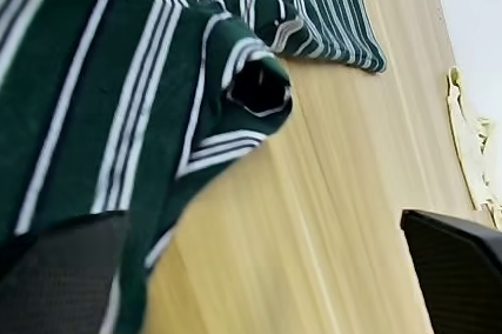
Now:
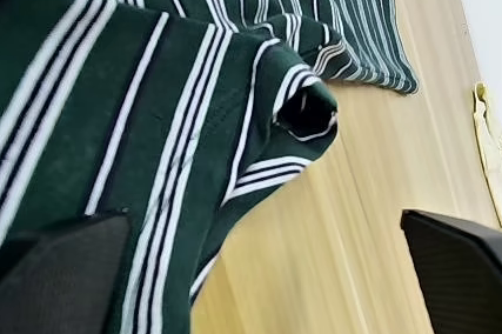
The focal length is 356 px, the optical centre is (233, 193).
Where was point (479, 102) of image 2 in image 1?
[452, 87]
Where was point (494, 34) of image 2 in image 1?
[471, 14]
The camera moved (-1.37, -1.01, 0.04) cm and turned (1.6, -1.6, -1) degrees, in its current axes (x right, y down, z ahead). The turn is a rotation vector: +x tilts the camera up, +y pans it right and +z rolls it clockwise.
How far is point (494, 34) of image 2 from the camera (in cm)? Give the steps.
Same point in image 1: (471, 14)
Lens distortion: small
Corrected for the turn = (471, 14) rotated by (-1.6, 1.6, 1) degrees = (485, 27)
Disparity in x = 485 - 494 = -9 px, too small to triangulate
Depth ≈ 58.3 cm
